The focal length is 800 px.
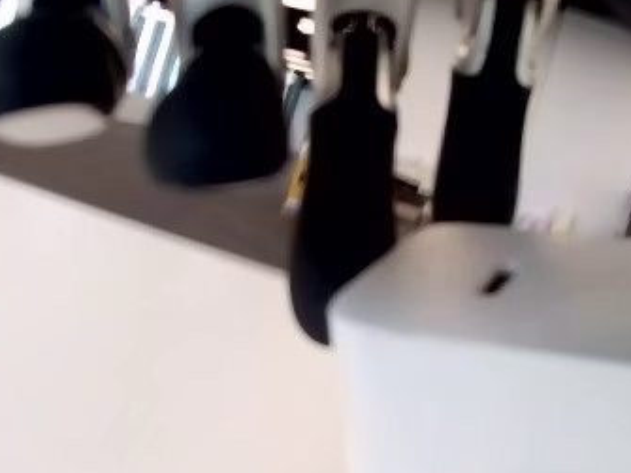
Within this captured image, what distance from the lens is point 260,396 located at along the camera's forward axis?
1.053 ft

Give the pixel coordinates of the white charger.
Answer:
(622, 458)

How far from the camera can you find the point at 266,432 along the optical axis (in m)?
0.286

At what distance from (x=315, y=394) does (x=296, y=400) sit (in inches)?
0.70

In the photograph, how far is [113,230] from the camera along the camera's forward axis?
56.3cm

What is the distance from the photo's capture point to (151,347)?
1.115 feet

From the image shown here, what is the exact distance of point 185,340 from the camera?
36.6 cm

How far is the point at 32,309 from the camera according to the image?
1.090 ft

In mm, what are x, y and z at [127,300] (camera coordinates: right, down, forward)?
(-98, 33, 402)

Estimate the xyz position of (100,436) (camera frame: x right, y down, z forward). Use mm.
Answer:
(-68, 63, 237)

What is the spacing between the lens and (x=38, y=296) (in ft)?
1.163

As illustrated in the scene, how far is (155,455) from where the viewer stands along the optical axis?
23.8 cm

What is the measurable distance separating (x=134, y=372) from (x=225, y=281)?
21.0 centimetres
